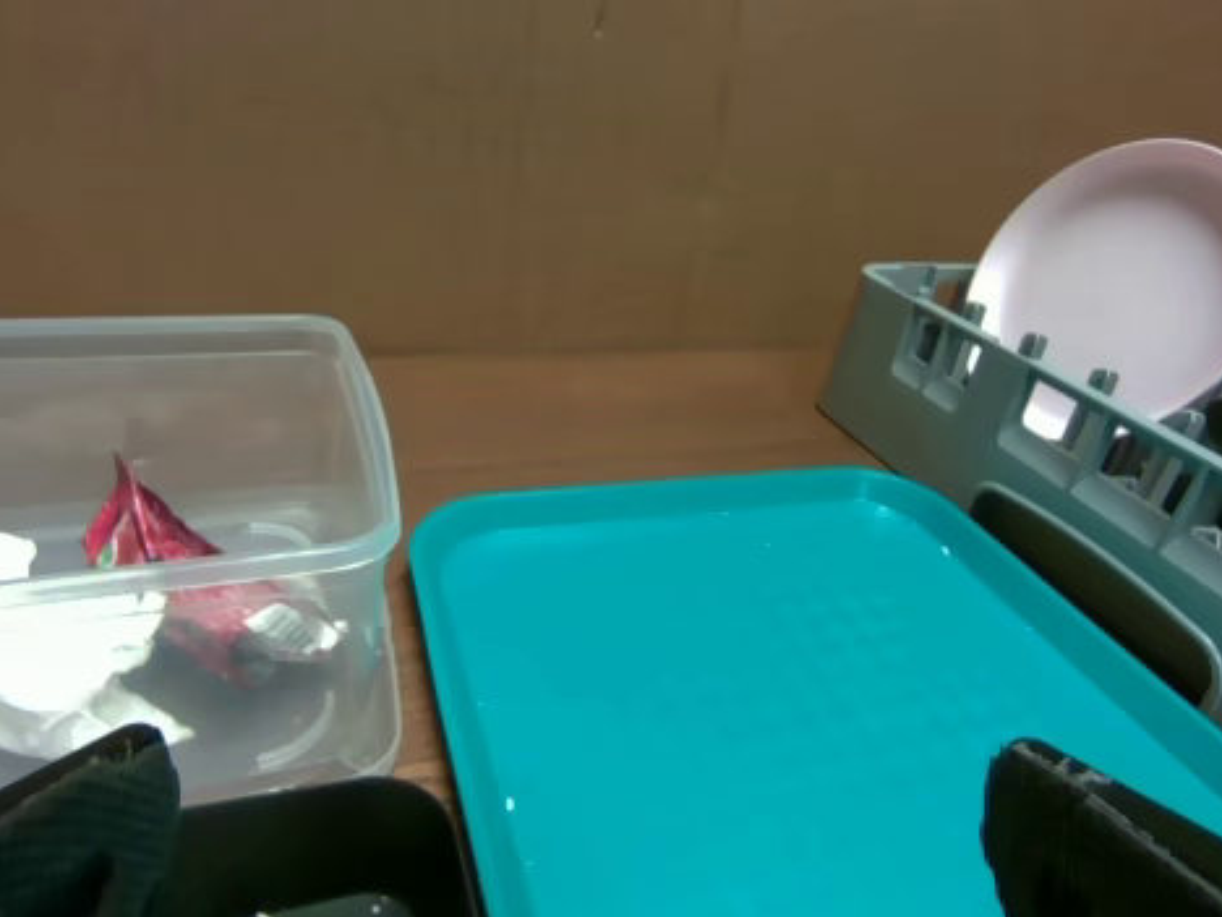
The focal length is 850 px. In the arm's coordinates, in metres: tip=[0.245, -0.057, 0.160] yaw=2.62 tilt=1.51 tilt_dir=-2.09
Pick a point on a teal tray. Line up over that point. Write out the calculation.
Teal tray: pixel (748, 654)
Spot straight below the gripper: below the image
Offset right in the image ≈ 0.090 m
Offset up in the image ≈ 0.218 m
Image right, in the arm's axes = (cos(yaw), sin(yaw)) = (cos(2.62), sin(2.62)) = (-0.867, 0.498)
Image up, in the arm's axes = (-sin(yaw), cos(yaw)) = (-0.498, -0.867)
Move = offset right × image right + offset up × image up = 0.090 × (-0.867, 0.498) + 0.218 × (-0.498, -0.867) = (-0.187, -0.144) m
Target = tip + move = (0.245, -0.057) + (-0.187, -0.144) = (0.058, -0.201) m
Distance to move = √((-0.187)² + (-0.144)²) = 0.236 m
Lined up before moving (within 0.02 m)? 0.236 ≥ 0.02, so no
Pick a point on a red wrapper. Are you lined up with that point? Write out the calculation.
Red wrapper: pixel (139, 534)
Spot straight below the gripper: below the image
Offset right in the image ≈ -0.169 m
Offset up in the image ≈ 0.222 m
Image right, in the arm's axes = (cos(yaw), sin(yaw)) = (cos(2.62), sin(2.62)) = (-0.867, 0.498)
Image up, in the arm's axes = (-sin(yaw), cos(yaw)) = (-0.498, -0.867)
Move = offset right × image right + offset up × image up = -0.169 × (-0.867, 0.498) + 0.222 × (-0.498, -0.867) = (0.036, -0.277) m
Target = tip + move = (0.245, -0.057) + (0.036, -0.277) = (0.281, -0.334) m
Distance to move = √(0.036² + (-0.277)²) = 0.279 m
Lined up (within 0.02 m)? 0.279 ≥ 0.02, so no
